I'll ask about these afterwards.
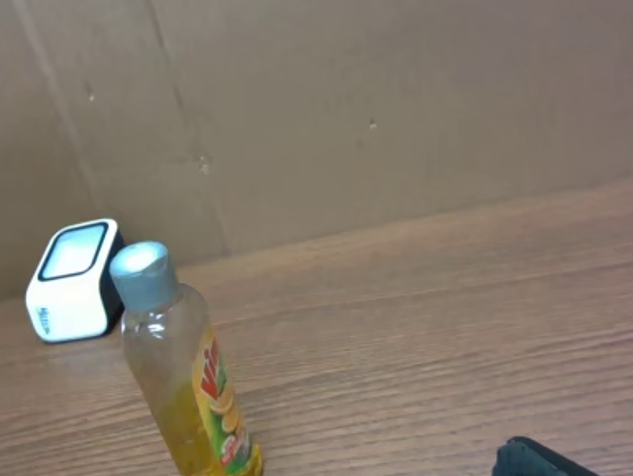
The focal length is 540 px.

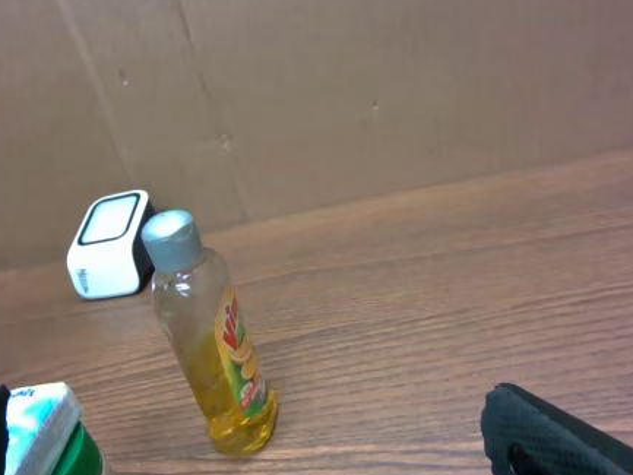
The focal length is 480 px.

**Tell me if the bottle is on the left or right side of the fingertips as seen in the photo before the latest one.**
left

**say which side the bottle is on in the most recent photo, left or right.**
left

